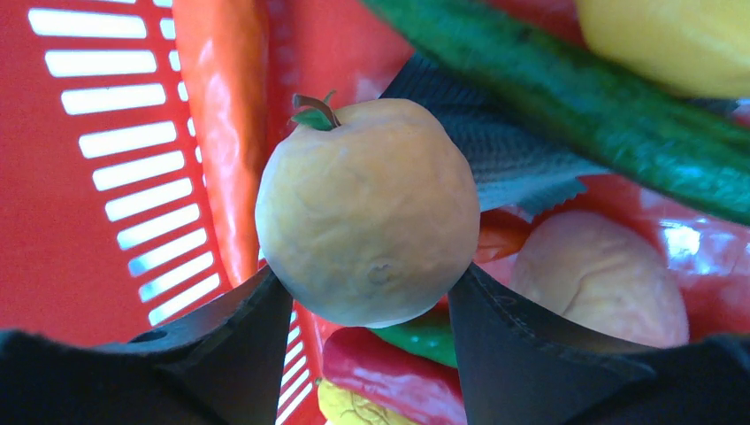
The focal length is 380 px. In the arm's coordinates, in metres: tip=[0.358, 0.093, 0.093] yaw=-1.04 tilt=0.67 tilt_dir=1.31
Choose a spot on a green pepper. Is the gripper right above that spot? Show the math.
Green pepper: at (423, 336)
Going straight down, the gripper lands at: (368, 259)
Error right in the picture ≈ 0.008 m
Error up in the picture ≈ -0.073 m
Picture right, in the arm's axes = (cos(yaw), sin(yaw)) = (cos(-1.04), sin(-1.04)) = (0.506, -0.862)
Picture up, in the arm's axes = (-sin(yaw), cos(yaw)) = (0.862, 0.506)
Move = error right × picture right + error up × picture up = 0.008 × (0.506, -0.862) + (-0.073) × (0.862, 0.506) = (-0.059, -0.044) m
Target = tip + move = (0.358, 0.093) + (-0.059, -0.044) = (0.299, 0.049) m
Length of the move = √((-0.059)² + (-0.044)²) = 0.074 m
Lined up (within 0.02 m)? 0.074 ≥ 0.02, so no
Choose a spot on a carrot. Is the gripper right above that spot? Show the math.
Carrot: at (219, 26)
Going straight down, the gripper lands at: (368, 259)
Error right in the picture ≈ -0.087 m
Error up in the picture ≈ 0.085 m
Picture right, in the arm's axes = (cos(yaw), sin(yaw)) = (cos(-1.04), sin(-1.04)) = (0.506, -0.862)
Picture up, in the arm's axes = (-sin(yaw), cos(yaw)) = (0.862, 0.506)
Move = error right × picture right + error up × picture up = -0.087 × (0.506, -0.862) + 0.085 × (0.862, 0.506) = (0.029, 0.118) m
Target = tip + move = (0.358, 0.093) + (0.029, 0.118) = (0.387, 0.211) m
Length of the move = √(0.029² + 0.118²) = 0.122 m
Lined up (within 0.02 m)? 0.122 ≥ 0.02, so no
